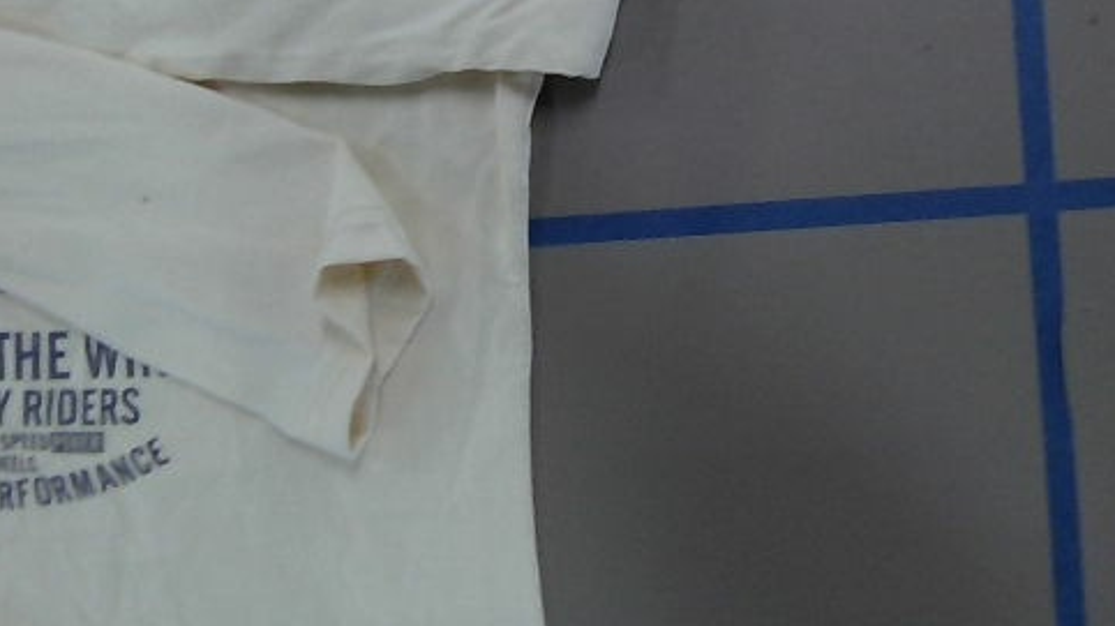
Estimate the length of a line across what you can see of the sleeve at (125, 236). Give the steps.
Real size: about 9.4 cm
Edge pixels: (81, 326), (199, 88)
Size in pixels = sqrt((199 - 81)^2 + (326 - 88)^2) = 266 px
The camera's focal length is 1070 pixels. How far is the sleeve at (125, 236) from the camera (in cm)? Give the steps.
Distance from the camera = focal length * real size / size in pixels = 1070 * 9.4 / 266 = 37.8 cm
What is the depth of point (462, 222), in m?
0.36
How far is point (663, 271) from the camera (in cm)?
36.1
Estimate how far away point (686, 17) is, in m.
0.36
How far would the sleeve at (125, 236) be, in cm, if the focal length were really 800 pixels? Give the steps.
Distance from the camera = focal length * real size / size in pixels = 800 * 9.4 / 266 = 28.3 cm
